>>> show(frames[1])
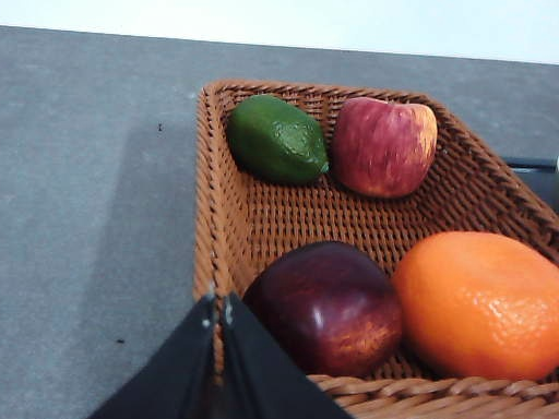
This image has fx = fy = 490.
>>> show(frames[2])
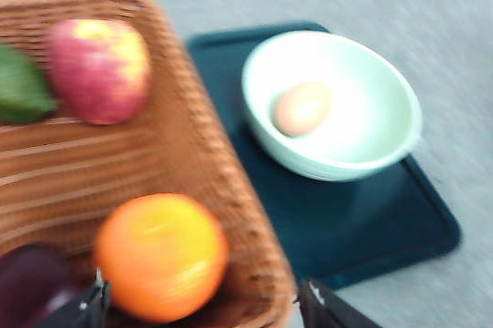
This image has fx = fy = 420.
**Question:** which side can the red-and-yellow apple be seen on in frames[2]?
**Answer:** left

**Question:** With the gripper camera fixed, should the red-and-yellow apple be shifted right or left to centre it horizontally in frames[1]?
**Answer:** left

